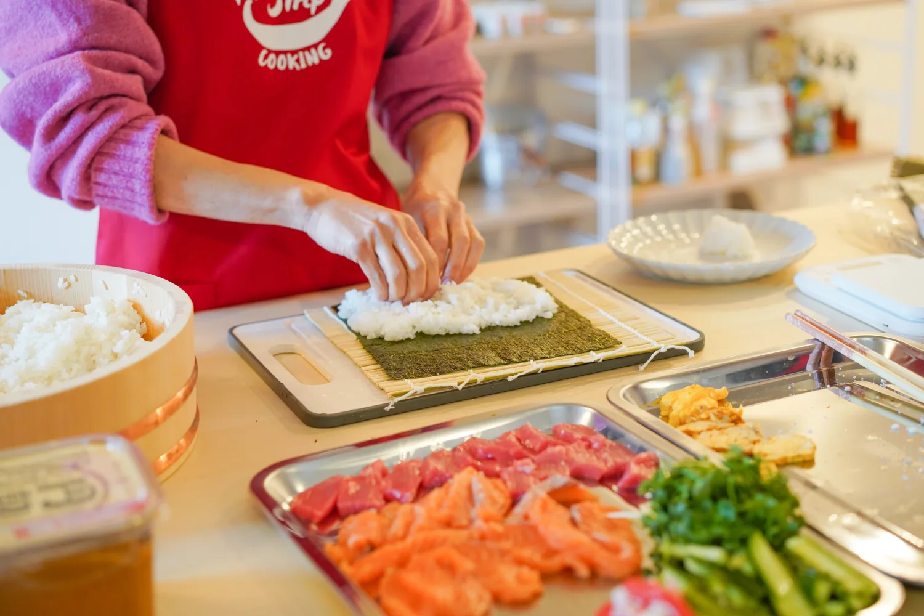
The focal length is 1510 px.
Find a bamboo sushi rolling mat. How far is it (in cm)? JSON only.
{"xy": [568, 295], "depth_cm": 142.4}
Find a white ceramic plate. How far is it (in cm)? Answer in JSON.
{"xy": [683, 245], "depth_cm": 155.4}
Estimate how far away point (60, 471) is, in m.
0.926
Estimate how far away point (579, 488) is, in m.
1.074
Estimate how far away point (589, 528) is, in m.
1.030
